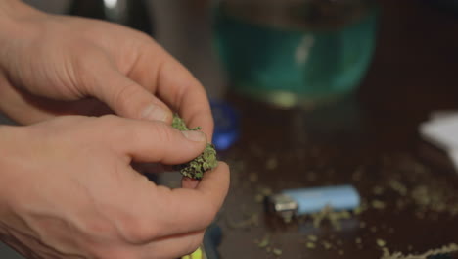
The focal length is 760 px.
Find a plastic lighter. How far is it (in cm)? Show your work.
Location: (313, 200)
Edges: (268, 205), (358, 195)
Apparent size = √((358 − 268)² + (205 − 195)²) = 91 px
Actual size ≈ 7.3 cm
Depth = focal length × actual size ÷ apparent size = 760 × 7.3 ÷ 91 = 61.0 cm
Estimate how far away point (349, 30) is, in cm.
72.7
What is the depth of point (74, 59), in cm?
56.9
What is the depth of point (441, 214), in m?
0.631
